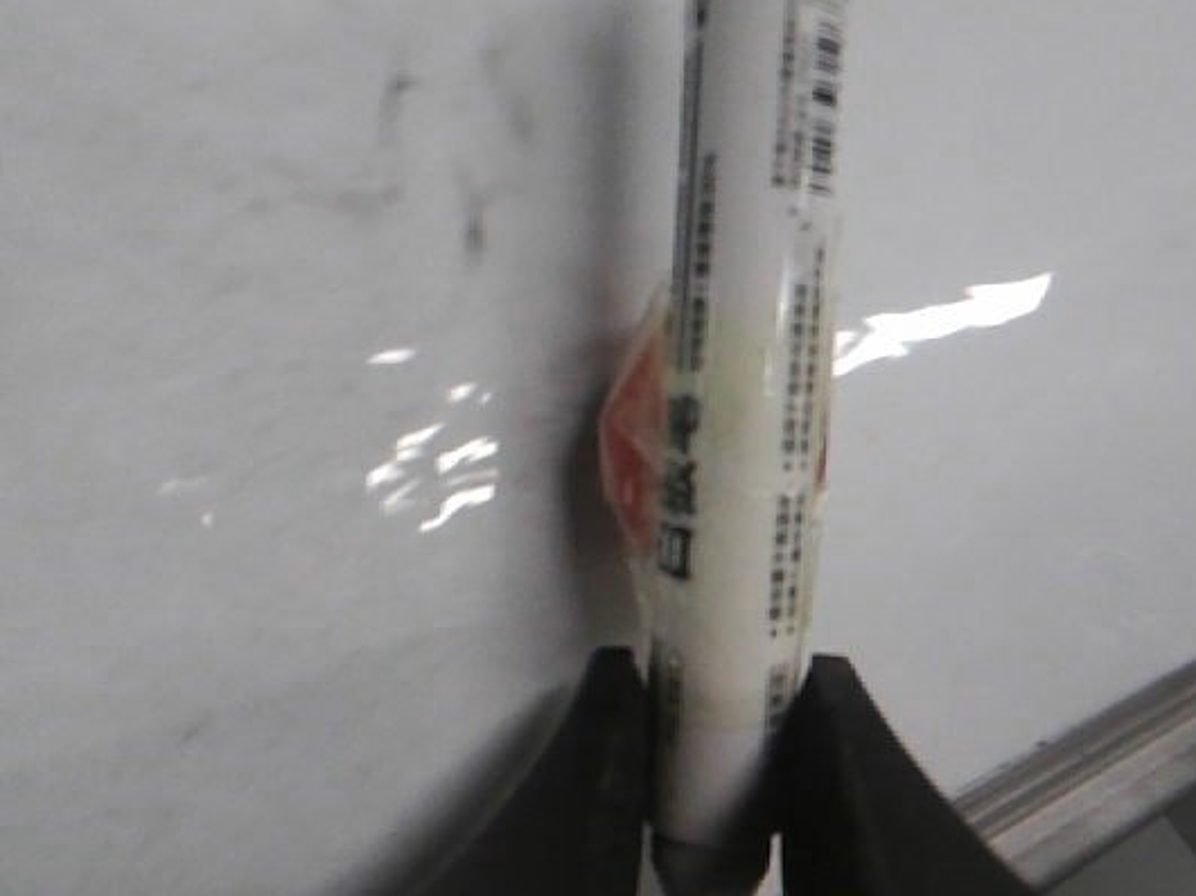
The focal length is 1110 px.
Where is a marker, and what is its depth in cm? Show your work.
Location: (750, 305)
Edge pixels: (659, 456), (819, 466)
Size in the image = sqrt((819 - 659)^2 + (466 - 456)^2) = 160 px
Real size: about 1.6 cm
Distance = focal length * real size / size in the image = 1110 * 1.6 / 160 = 11.1 cm
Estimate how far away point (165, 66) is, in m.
0.110
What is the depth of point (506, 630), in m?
0.132
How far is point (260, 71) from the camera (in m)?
0.114
